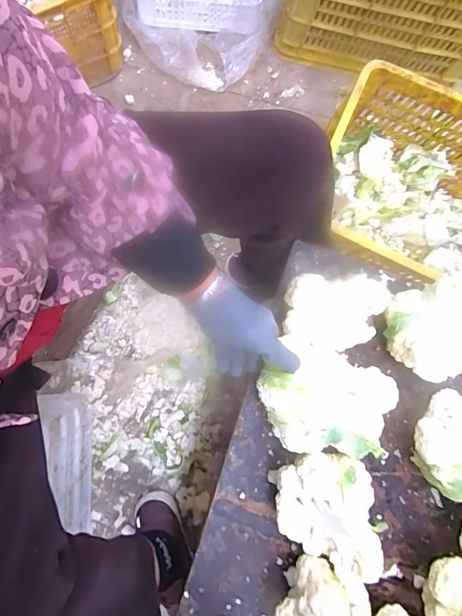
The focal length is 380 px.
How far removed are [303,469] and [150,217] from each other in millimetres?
385

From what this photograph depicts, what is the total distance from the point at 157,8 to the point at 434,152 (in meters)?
0.81

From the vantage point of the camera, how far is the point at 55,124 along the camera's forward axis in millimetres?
229

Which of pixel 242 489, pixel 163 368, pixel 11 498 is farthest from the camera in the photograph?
pixel 163 368

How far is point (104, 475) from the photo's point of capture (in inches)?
33.97

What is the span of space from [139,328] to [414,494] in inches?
23.12

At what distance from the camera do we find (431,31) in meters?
0.85

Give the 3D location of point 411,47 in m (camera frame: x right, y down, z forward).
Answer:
(0.459, -0.674, 0.899)

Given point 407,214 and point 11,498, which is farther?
point 407,214

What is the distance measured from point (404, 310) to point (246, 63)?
30.19 inches

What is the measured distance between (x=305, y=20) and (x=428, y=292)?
0.76 m

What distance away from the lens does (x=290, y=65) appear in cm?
97.8

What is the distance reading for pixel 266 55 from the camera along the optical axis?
3.190 ft

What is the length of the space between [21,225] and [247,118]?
11.06 inches

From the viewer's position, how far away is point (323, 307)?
0.59m

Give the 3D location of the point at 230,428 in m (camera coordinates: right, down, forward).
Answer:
(-0.008, 0.240, 0.868)

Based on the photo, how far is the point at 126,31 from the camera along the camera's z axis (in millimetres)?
882

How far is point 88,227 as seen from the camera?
13.65 inches

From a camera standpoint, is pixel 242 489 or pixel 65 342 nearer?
pixel 242 489

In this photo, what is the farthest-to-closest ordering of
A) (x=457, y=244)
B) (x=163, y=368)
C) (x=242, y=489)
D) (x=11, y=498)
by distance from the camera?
(x=457, y=244) → (x=163, y=368) → (x=242, y=489) → (x=11, y=498)

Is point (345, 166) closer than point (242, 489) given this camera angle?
No

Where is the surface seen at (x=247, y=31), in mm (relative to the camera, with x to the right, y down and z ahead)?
(44, -780, 941)

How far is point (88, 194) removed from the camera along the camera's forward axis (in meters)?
0.32
